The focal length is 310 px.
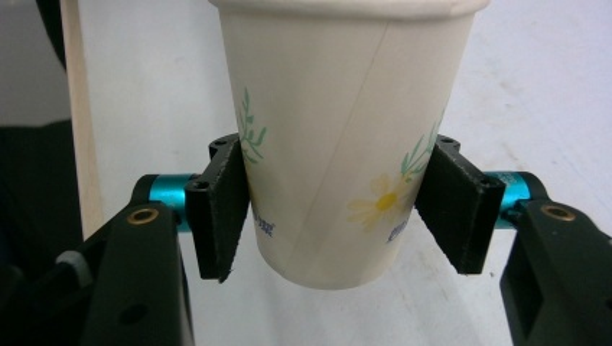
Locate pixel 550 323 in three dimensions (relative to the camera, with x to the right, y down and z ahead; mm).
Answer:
(41, 26, 53)

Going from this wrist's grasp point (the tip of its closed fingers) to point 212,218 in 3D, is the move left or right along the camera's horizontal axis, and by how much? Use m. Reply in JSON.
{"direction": "left", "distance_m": 0.030}

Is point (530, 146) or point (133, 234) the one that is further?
point (530, 146)

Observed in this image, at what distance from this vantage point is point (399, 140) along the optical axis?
6.8cm

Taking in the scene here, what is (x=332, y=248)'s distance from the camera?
0.082 m

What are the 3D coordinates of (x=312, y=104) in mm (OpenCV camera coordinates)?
(1, -14, 63)

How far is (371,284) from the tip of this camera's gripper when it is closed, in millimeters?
87

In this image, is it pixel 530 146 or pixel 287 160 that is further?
pixel 530 146

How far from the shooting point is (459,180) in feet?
0.253

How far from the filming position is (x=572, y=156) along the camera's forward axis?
0.741 feet

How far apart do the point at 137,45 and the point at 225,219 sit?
0.207 metres

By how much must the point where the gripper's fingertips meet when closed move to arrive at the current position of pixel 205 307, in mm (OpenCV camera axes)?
(-60, 63, 47)

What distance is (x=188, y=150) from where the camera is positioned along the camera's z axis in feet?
0.639

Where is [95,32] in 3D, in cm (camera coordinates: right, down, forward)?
(-15.3, -10.2, 22.7)

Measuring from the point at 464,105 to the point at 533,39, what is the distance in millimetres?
115

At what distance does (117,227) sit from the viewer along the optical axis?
0.199 ft

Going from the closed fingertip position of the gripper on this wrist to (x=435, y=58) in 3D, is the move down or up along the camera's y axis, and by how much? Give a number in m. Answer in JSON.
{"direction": "up", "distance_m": 0.029}

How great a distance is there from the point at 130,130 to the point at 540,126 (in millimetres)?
290

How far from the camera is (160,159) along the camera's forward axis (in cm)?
19.1

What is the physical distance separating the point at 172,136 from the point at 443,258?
0.596ft

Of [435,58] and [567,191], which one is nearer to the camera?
[435,58]

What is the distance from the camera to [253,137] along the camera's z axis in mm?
76

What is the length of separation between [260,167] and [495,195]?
0.181 feet

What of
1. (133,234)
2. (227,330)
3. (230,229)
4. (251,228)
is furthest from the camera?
(251,228)

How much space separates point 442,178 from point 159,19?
24.5cm

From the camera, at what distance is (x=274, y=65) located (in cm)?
6.2

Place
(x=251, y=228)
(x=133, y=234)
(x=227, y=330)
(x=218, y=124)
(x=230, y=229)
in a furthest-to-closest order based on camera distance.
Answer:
(x=218, y=124) > (x=251, y=228) > (x=227, y=330) > (x=230, y=229) > (x=133, y=234)
